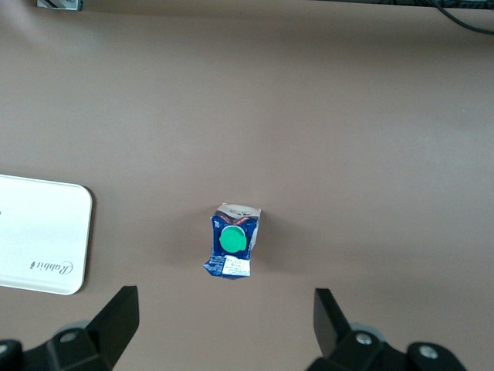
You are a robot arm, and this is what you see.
Query: Is the green cap located at (232, 239) less than 32 centimetres away from the gripper tips or not? (Y/N)
Result: Y
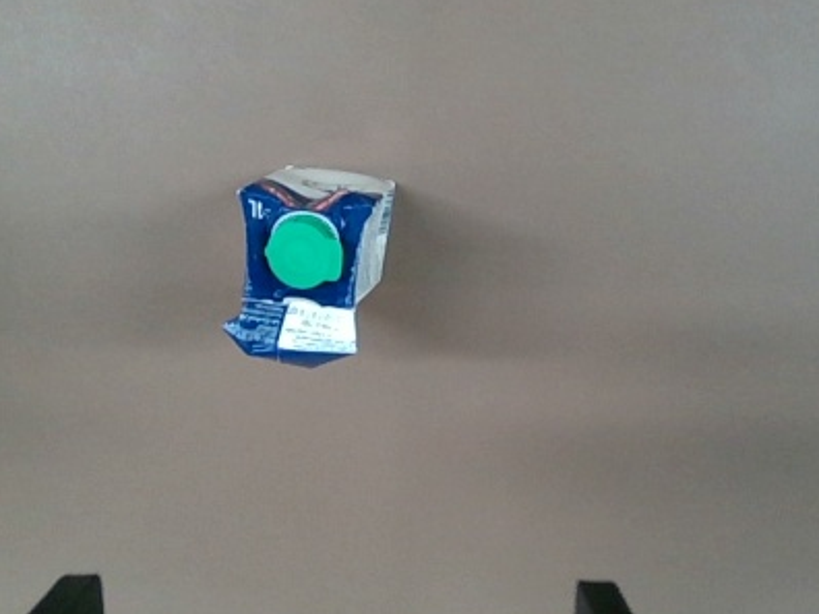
Query: Is the green cap located at (305, 253) less than 30 centimetres away from the gripper tips or not? (Y/N)
Result: Y
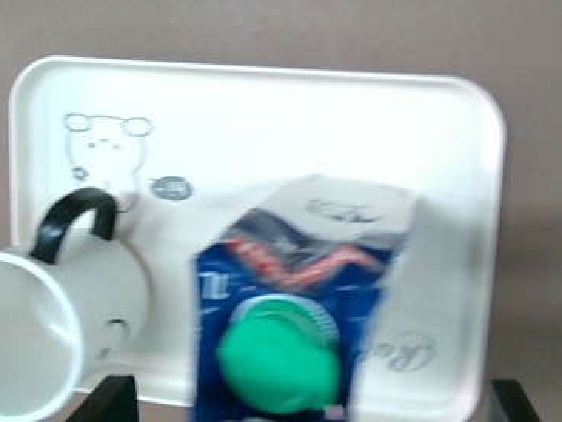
Query: Is the black loop handle located at (85, 199) less than 38 centimetres away from the gripper tips or not? (Y/N)
Result: Y
